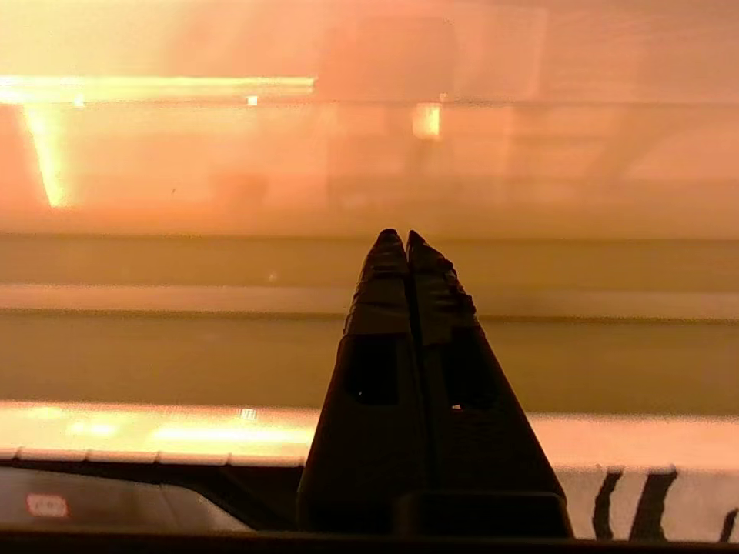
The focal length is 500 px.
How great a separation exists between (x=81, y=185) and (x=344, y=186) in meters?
0.117

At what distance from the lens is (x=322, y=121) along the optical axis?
205 millimetres

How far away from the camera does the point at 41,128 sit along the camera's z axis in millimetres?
207

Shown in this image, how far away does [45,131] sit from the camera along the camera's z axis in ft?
0.680

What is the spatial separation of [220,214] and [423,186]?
9.3 centimetres

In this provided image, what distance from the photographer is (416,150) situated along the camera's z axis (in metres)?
0.209

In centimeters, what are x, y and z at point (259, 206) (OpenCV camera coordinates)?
(-5.0, -3.2, 22.3)

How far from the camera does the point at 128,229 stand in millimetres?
231

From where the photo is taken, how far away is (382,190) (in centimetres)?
21.9

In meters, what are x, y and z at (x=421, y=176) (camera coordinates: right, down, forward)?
(0.022, -0.043, 0.214)

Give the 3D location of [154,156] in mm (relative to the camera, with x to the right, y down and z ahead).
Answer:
(-94, -52, 213)

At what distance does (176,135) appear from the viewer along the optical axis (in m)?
0.209

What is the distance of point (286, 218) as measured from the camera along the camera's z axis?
0.225 metres

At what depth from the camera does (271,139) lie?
0.688ft
